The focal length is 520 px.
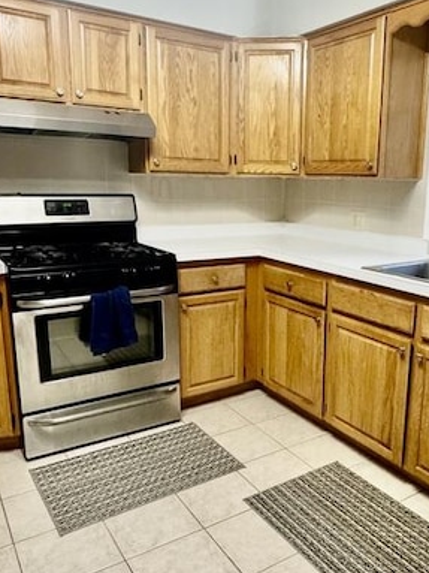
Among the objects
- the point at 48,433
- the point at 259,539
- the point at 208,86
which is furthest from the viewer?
the point at 208,86

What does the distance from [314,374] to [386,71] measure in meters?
1.58

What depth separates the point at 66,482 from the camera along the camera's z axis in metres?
2.38

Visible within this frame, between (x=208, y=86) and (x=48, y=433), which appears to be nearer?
(x=48, y=433)

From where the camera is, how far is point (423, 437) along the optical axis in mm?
2073

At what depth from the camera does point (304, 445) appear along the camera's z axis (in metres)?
2.60

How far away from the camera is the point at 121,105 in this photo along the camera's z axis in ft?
9.52

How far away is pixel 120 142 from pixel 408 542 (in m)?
2.59

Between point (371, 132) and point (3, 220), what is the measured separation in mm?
1948

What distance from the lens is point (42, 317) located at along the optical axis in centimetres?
248

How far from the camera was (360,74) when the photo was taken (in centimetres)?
266

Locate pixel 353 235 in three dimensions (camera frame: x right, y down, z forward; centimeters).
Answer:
(88, -31, 314)

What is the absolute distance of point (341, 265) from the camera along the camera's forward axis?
96.3 inches

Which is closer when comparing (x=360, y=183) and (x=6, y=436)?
(x=6, y=436)

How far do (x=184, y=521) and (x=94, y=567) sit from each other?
0.37 metres

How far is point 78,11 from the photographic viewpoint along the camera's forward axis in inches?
109

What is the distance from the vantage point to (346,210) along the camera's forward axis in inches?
127

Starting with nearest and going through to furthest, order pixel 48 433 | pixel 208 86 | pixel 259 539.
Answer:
pixel 259 539 → pixel 48 433 → pixel 208 86

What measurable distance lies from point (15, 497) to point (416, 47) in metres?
2.84

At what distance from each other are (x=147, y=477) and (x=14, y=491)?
552 millimetres

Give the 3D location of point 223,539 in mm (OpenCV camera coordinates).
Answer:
(48, 951, 1952)

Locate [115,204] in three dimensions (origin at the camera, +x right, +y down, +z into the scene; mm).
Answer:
(-549, -479, 3159)
